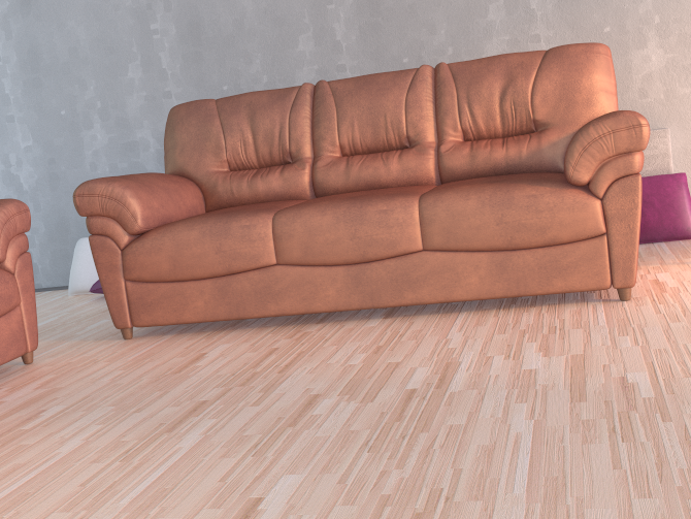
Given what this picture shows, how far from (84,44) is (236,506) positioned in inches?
166

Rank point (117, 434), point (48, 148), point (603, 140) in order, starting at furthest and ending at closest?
point (48, 148) > point (603, 140) > point (117, 434)

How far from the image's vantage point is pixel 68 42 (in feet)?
17.7

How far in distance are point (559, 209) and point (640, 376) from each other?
0.98 meters

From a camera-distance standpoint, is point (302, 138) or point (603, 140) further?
point (302, 138)

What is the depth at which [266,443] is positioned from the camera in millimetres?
2138

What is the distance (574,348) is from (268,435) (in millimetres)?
972

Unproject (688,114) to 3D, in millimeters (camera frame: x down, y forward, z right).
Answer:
(-739, 4654, 1740)

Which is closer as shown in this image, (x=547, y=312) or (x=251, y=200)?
(x=547, y=312)

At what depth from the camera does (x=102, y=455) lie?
2201mm

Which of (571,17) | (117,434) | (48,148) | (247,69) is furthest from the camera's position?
(48,148)

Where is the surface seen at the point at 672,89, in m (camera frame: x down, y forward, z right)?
(-0.87, 4.66, 1.66)

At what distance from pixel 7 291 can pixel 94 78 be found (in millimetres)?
2460

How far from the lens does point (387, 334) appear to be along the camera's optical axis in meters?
3.14

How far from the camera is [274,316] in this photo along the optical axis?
3.49m

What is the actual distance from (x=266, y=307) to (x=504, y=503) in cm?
196

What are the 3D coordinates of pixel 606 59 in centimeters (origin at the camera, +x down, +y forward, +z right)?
(-84, 384, 110)

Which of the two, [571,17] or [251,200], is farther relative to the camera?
[571,17]

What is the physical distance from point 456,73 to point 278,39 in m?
1.48

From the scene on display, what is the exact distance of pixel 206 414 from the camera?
96.2 inches

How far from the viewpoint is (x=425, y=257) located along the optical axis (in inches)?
130

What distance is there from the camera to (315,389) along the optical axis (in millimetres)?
2555

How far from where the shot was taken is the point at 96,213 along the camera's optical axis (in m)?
3.59
